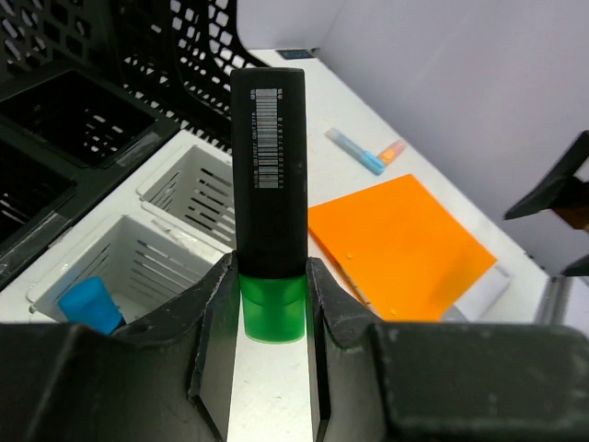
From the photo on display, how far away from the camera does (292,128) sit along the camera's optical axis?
4.80 inches

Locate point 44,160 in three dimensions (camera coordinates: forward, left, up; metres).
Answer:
(0.225, 0.153, 0.040)

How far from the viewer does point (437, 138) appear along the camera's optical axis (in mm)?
785

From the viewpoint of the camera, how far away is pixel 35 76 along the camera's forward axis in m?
0.261

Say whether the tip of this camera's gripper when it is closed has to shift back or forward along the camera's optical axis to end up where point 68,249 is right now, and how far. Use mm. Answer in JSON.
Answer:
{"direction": "forward", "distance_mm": 50}

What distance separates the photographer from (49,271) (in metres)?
0.188

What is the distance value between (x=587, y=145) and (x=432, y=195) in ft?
0.955

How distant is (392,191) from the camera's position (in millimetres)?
617

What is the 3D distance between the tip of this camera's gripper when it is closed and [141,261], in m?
0.145

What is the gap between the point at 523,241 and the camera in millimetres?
754

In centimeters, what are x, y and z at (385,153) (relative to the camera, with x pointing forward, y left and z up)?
(66.0, -17.8, 13.0)

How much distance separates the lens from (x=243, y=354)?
7.5 centimetres

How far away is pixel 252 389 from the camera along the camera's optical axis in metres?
0.091

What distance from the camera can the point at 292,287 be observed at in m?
0.106

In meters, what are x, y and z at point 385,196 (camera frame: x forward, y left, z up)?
(0.596, -0.161, 0.046)

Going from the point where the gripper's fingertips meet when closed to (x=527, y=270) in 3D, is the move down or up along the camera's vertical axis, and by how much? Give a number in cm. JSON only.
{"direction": "down", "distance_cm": 6.8}

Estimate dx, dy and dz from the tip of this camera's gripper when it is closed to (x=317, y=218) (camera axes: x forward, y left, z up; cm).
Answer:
(34.3, -4.7, 2.4)

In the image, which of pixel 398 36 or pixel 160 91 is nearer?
pixel 160 91

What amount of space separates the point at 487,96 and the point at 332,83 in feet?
1.012

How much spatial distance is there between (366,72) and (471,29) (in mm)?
227

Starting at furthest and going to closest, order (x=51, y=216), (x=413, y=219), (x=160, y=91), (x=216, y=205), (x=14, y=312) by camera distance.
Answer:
(x=413, y=219) > (x=160, y=91) > (x=216, y=205) > (x=51, y=216) > (x=14, y=312)

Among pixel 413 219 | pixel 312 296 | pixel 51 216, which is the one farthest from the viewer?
pixel 413 219

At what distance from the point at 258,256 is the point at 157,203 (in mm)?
172

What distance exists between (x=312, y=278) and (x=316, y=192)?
1.377 ft

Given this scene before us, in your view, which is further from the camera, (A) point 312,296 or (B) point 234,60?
(B) point 234,60

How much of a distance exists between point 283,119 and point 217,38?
456mm

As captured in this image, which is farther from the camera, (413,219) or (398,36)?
(398,36)
